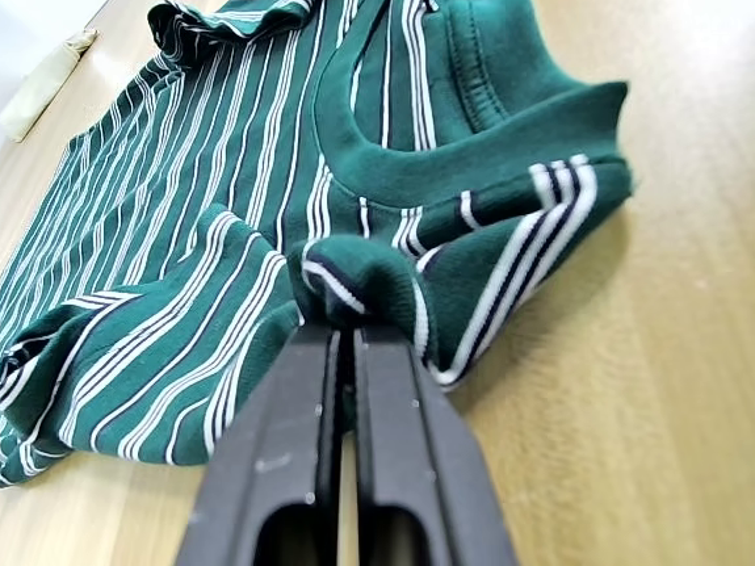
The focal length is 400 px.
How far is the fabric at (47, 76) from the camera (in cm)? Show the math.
Actual span ≈ 21.1 cm
Endpoints: (6, 133), (80, 32)
Span in the image = √((80 - 6)² + (133 - 32)²) = 125 px
Depth = focal length · actual span / span in the image = 400 · 21.1 / 125 = 67.5 cm
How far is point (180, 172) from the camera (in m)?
0.260
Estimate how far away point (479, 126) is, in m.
0.119
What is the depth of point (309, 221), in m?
0.149
